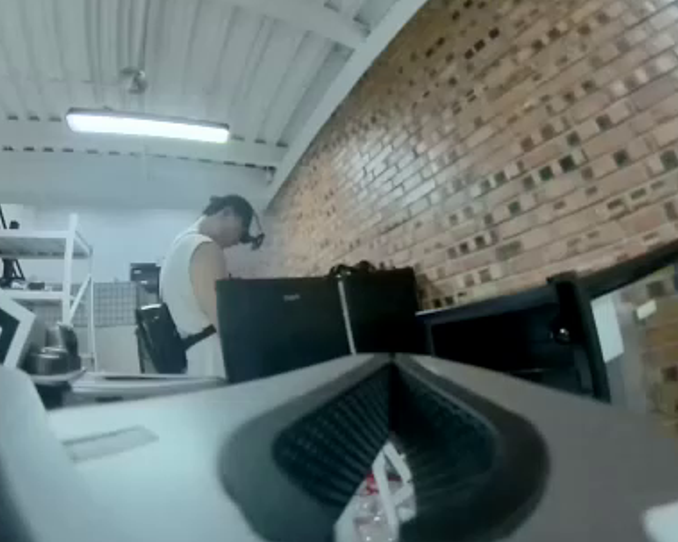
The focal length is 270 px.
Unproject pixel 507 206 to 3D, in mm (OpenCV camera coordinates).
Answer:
(546, -201, 752)

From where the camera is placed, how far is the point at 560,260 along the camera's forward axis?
0.622 metres

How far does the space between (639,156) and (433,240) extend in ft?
2.526

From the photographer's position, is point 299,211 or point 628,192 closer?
point 628,192

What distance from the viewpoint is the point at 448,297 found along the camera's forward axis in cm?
100.8

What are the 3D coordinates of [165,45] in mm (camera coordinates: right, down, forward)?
(-1256, -1430, 1335)

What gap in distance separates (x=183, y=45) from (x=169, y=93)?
495 millimetres

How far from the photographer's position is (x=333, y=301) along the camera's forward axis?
0.923 meters

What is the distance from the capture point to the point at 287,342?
31.05 inches

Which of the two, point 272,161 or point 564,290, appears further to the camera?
point 272,161

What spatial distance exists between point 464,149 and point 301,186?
154.8 cm

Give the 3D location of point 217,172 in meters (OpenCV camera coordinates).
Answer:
(-1.347, -1.019, 2.755)

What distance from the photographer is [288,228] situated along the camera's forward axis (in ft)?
8.053

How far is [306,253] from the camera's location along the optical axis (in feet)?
7.049

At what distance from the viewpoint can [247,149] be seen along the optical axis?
2.541 meters

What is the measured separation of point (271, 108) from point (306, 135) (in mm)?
475

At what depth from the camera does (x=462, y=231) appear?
0.920 meters

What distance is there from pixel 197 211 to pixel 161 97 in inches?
46.52

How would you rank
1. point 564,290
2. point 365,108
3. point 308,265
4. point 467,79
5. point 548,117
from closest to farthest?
point 564,290, point 548,117, point 467,79, point 365,108, point 308,265

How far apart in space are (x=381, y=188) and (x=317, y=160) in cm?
81.8

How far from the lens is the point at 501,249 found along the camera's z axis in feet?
2.585

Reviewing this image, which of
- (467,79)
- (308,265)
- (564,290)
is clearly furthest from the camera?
(308,265)

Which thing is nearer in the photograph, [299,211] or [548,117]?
[548,117]
